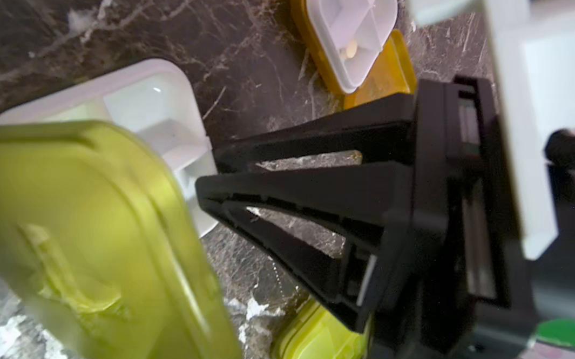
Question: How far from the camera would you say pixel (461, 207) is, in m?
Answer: roughly 0.100 meters

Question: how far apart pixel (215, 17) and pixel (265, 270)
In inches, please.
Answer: roughly 5.0 inches

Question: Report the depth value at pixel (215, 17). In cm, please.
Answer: roughly 15.4 centimeters

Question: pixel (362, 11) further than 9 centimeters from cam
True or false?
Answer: true

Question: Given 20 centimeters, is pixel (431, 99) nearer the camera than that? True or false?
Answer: true

